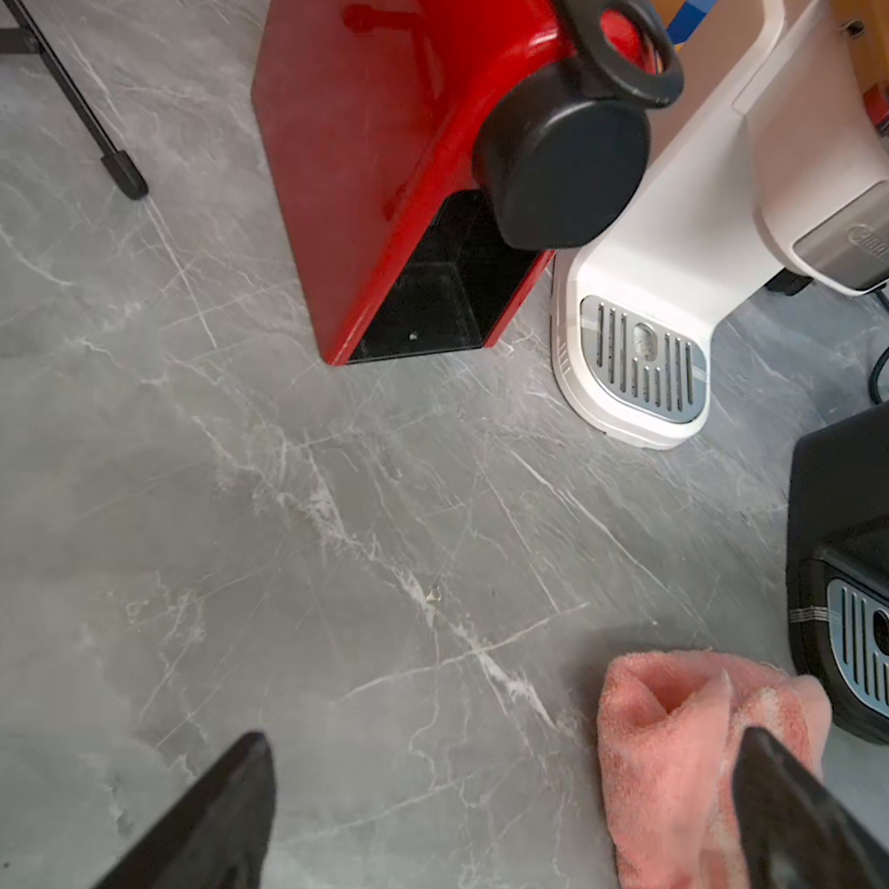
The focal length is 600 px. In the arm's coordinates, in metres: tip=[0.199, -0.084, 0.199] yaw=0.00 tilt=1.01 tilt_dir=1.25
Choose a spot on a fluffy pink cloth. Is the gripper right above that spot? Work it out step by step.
Fluffy pink cloth: at (679, 705)
Where the gripper would land: (299, 749)
Error right in the image ≈ 0.159 m
Error up in the image ≈ 0.017 m
Image right, in the arm's axes = (cos(yaw), sin(yaw)) = (cos(0.00), sin(0.00)) = (1.000, 0.000)
Image up, in the arm's axes = (-sin(yaw), cos(yaw)) = (0.000, 1.000)
Move = error right * image right + error up * image up = 0.159 * (1.000, 0.000) + 0.017 * (0.000, 1.000) = (0.159, 0.017) m
Goal = tip + move = (0.199, -0.084) + (0.159, 0.017) = (0.358, -0.067) m
Length of the move = sqrt(0.159^2 + 0.017^2) = 0.160 m
Lined up (within 0.02 m)? 0.160 >= 0.02, so no
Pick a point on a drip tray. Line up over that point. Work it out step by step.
Drip tray: at (649, 367)
Where the gripper would land: (299, 749)
Error right in the image ≈ 0.182 m
Error up in the image ≈ 0.206 m
Image right, in the arm's axes = (cos(yaw), sin(yaw)) = (cos(0.00), sin(0.00)) = (1.000, 0.000)
Image up, in the arm's axes = (-sin(yaw), cos(yaw)) = (0.000, 1.000)
Move = error right * image right + error up * image up = 0.182 * (1.000, 0.000) + 0.206 * (0.000, 1.000) = (0.182, 0.206) m
Goal = tip + move = (0.199, -0.084) + (0.182, 0.206) = (0.381, 0.122) m
Length of the move = sqrt(0.182^2 + 0.206^2) = 0.275 m
Lined up already (within 0.02 m)? 0.275 >= 0.02, so no
